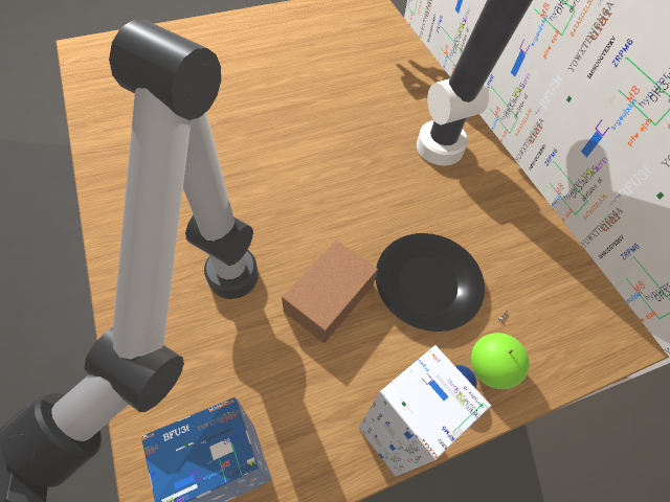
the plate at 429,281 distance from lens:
657 mm
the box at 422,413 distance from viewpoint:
376 mm
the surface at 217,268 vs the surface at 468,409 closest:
the surface at 468,409
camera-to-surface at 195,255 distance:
663 mm
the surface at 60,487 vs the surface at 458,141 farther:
the surface at 60,487
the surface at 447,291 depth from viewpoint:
650 mm
